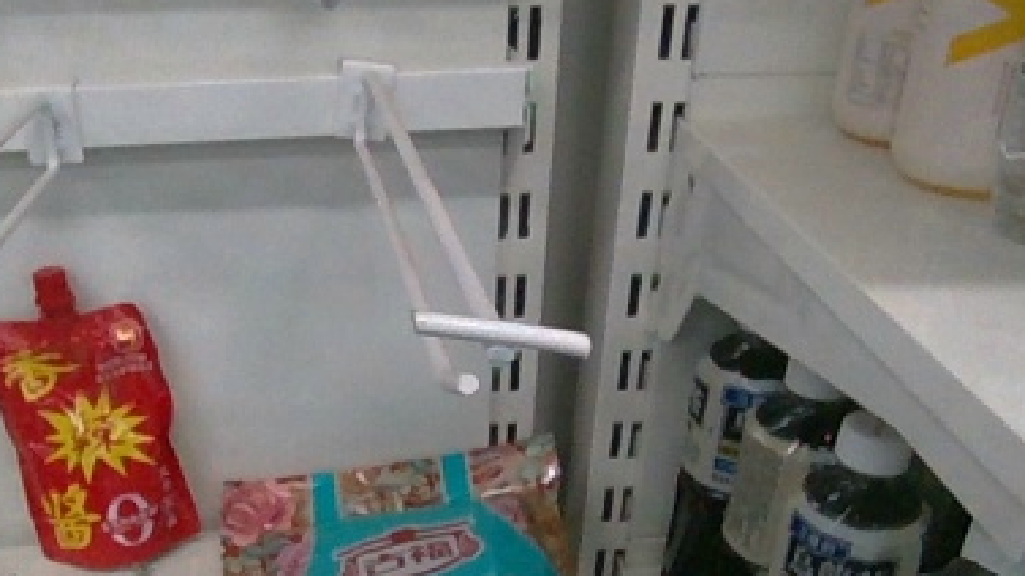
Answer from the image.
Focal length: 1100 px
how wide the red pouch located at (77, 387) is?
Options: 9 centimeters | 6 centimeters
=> 9 centimeters
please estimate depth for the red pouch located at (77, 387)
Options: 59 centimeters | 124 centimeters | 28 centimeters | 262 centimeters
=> 59 centimeters
